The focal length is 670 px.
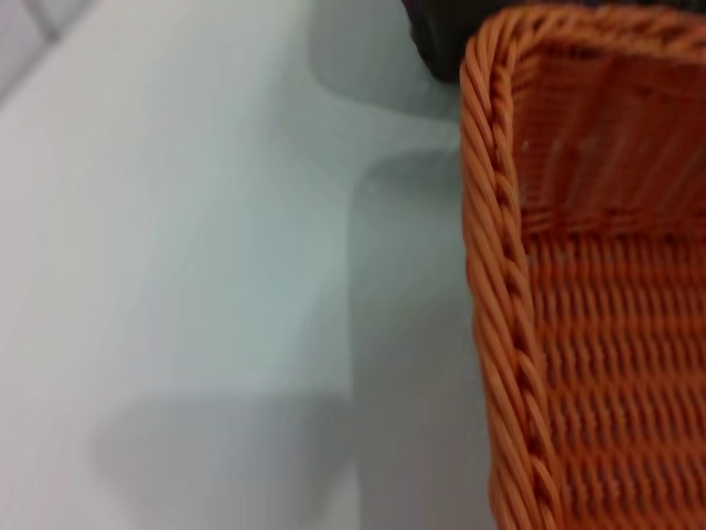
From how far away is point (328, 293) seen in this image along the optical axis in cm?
31.6

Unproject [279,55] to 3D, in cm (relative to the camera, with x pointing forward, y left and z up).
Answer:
(38.7, 3.8, 12.2)

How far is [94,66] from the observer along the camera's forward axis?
37.9cm

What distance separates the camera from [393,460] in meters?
0.281

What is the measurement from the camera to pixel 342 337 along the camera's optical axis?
1.003 ft

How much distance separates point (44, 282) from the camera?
1.040 feet

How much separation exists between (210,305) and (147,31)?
182 mm

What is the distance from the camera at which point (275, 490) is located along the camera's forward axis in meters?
0.275

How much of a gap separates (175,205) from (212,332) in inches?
2.95

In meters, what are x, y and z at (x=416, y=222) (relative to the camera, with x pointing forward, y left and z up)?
(0.337, -0.035, 0.023)

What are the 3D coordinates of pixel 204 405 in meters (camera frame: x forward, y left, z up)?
(0.291, 0.061, -0.059)

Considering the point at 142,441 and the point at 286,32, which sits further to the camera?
the point at 286,32

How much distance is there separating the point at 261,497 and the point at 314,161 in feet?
0.560

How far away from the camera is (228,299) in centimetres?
31.4

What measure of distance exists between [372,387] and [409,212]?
0.309ft

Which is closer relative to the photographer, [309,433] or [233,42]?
[309,433]

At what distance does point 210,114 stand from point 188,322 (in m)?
0.125

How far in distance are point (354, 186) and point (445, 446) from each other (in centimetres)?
13.9

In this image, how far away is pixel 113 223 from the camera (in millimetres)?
334

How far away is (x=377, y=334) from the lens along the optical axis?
30.7cm

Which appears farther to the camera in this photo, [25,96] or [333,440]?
[25,96]
